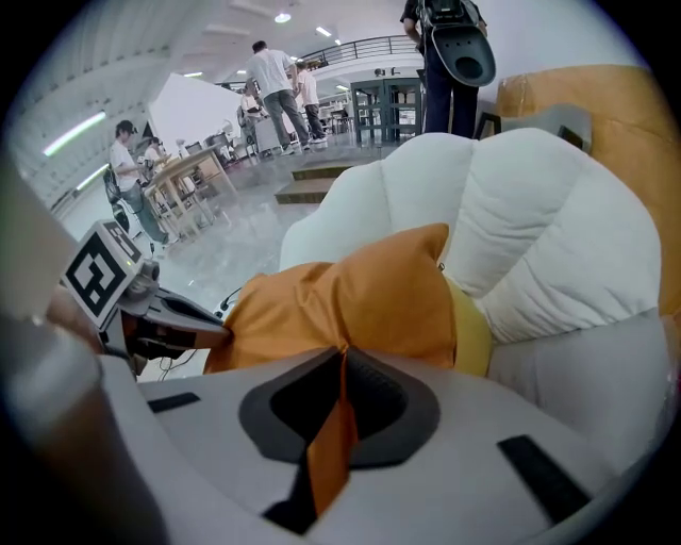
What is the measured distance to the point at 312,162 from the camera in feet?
5.422

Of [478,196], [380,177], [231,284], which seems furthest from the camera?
[231,284]

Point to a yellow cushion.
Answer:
(474, 335)

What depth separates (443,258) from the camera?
37.3 cm

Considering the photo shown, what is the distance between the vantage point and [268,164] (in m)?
1.890

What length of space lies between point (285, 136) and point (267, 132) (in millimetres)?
698

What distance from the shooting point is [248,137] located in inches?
96.12

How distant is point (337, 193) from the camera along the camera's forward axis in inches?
17.32

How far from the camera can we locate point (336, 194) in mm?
442

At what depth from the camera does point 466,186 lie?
280 mm

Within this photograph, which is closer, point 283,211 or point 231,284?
point 231,284

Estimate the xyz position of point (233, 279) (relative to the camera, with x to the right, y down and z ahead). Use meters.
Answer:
(-0.642, 0.086, 0.839)

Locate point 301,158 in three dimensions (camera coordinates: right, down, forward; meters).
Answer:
(-0.486, -1.303, 1.698)

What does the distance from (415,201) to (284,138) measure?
2.611 meters

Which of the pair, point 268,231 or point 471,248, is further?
point 268,231

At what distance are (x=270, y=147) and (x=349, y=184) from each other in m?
3.064

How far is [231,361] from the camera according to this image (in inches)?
5.79

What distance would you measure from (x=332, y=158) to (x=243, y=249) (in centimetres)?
137.2
